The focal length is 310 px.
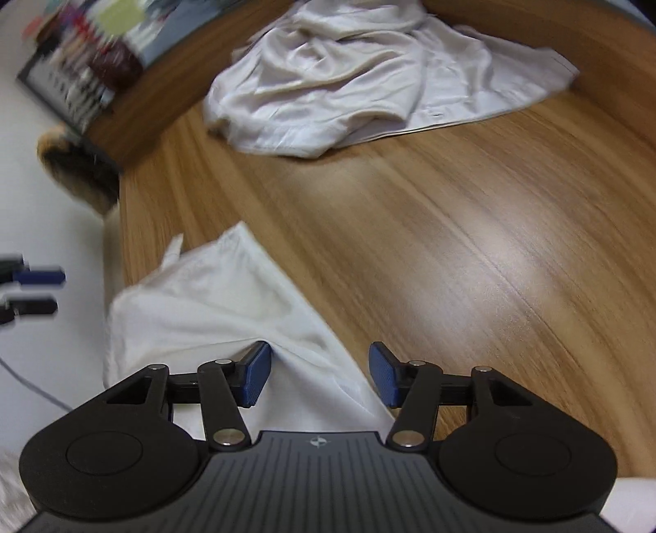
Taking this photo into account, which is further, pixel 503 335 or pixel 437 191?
pixel 437 191

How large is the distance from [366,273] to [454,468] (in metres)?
0.18

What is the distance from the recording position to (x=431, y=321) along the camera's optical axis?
0.614 feet

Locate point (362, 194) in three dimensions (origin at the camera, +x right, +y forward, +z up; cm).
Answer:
(2.9, 24.7, 7.3)

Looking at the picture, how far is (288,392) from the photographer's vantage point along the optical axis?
180 millimetres

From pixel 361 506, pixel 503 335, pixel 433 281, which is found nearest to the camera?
pixel 361 506

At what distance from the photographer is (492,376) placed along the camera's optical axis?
8.0cm

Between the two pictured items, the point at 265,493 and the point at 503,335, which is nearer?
the point at 265,493

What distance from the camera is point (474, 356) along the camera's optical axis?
0.553ft

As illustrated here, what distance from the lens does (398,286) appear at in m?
0.20

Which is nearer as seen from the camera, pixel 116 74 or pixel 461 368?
pixel 461 368

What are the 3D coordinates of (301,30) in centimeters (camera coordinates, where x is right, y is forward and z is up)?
(-3.8, 33.9, 37.1)

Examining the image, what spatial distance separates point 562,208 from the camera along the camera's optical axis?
0.585 feet

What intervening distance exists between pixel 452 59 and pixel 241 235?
31.9 cm

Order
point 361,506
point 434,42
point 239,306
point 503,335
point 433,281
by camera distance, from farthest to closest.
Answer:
point 434,42 → point 239,306 → point 433,281 → point 503,335 → point 361,506

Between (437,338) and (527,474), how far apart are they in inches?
5.71

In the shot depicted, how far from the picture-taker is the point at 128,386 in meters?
0.07

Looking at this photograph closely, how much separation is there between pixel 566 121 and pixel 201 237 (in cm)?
39.8

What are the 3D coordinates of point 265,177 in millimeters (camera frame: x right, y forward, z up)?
(-64, 302, 108)

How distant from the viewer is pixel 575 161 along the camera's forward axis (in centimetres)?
18.7

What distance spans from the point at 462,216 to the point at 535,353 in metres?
0.11

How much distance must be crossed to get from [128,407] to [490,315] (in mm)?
190

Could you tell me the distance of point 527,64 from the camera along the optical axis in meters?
0.23
